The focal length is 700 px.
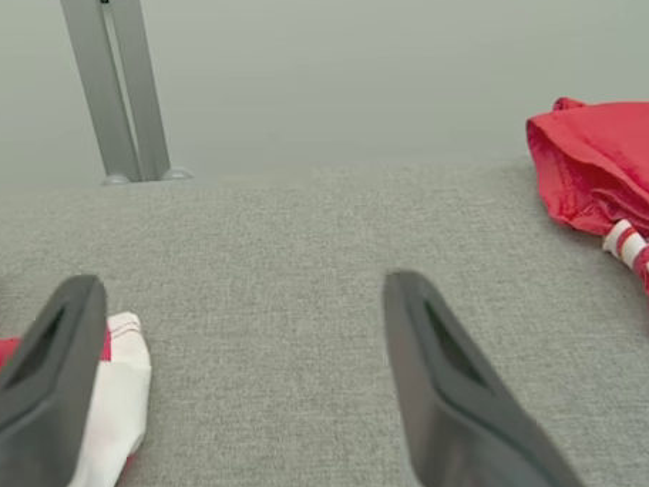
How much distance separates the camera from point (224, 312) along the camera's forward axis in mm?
314

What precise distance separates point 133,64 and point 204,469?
0.57m

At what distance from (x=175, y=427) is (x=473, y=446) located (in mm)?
195

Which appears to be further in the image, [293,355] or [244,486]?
[293,355]

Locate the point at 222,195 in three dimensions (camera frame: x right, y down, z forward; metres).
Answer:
(-0.062, -0.029, 0.425)

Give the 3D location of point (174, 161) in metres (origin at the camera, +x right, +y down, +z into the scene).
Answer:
(-0.169, -0.092, 0.777)

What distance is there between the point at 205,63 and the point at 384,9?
7.35 inches

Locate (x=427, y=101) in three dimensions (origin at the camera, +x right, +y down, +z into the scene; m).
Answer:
(0.105, -0.148, 0.756)

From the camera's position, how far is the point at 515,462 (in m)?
0.08

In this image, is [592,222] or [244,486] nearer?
[244,486]

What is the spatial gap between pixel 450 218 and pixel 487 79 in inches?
15.98

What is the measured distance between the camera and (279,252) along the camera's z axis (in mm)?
357

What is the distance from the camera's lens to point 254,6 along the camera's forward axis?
693mm

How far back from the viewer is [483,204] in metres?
0.40

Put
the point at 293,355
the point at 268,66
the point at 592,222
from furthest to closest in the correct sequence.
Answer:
the point at 268,66 > the point at 592,222 > the point at 293,355

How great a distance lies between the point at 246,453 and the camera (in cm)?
24.6

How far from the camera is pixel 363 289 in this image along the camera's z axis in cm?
32.5

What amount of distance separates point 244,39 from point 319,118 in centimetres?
11.7

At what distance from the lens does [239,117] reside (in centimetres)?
75.5

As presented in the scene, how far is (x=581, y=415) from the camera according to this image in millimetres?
261

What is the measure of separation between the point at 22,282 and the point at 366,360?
7.16 inches

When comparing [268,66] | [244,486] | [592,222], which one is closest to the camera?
[244,486]
